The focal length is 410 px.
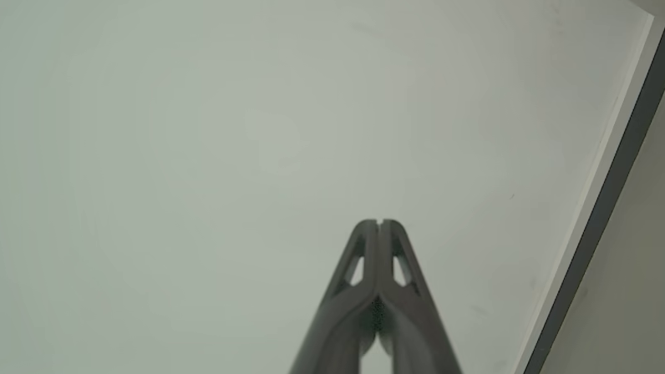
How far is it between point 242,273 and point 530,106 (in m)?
0.578

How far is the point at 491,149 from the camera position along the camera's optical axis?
64.4 centimetres

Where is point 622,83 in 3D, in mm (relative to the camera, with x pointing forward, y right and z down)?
(583, 445, -161)

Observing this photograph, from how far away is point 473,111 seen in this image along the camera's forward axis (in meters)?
0.616

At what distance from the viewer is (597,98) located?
59.6 cm

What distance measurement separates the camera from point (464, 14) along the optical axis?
0.554 meters

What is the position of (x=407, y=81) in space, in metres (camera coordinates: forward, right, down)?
(0.601, 0.110, -0.156)

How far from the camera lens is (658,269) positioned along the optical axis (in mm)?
568

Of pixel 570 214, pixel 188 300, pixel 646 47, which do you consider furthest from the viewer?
pixel 188 300

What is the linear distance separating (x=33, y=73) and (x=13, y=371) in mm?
678

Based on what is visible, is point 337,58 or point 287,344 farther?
point 287,344

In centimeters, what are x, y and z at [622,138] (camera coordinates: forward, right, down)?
(61.2, 46.9, -8.0)

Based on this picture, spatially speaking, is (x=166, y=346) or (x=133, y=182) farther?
(x=166, y=346)

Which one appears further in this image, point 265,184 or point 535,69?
point 265,184

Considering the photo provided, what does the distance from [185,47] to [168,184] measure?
0.222 metres

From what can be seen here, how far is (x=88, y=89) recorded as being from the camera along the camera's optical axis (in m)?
0.631

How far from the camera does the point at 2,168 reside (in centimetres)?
69.2

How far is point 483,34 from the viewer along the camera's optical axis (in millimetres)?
564

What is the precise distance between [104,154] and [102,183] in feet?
0.175

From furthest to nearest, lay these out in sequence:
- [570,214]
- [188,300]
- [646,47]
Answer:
[188,300] → [570,214] → [646,47]

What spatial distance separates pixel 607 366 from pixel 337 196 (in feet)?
1.894

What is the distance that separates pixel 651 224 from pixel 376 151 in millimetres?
459

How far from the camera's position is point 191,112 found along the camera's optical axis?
64.2 cm
